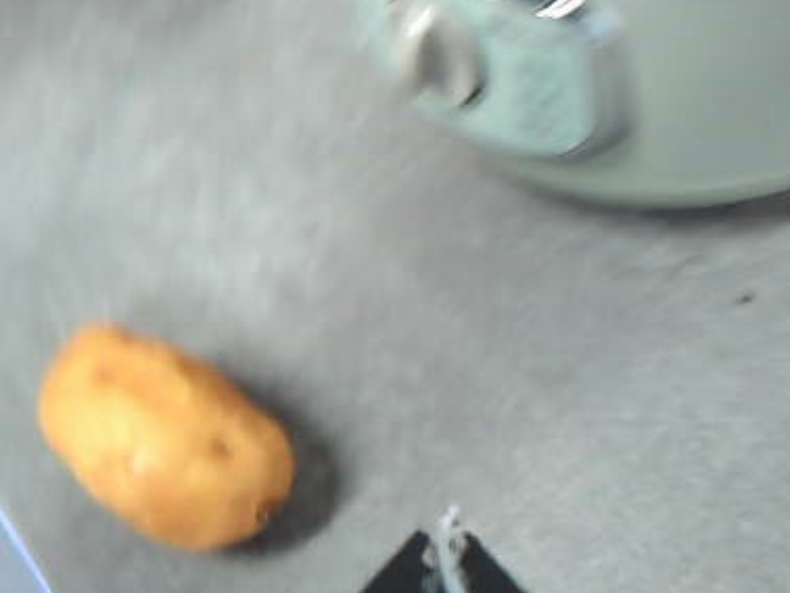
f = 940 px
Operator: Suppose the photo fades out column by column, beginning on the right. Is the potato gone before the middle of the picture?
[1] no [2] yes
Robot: 1
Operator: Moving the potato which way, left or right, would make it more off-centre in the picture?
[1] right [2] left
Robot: 2
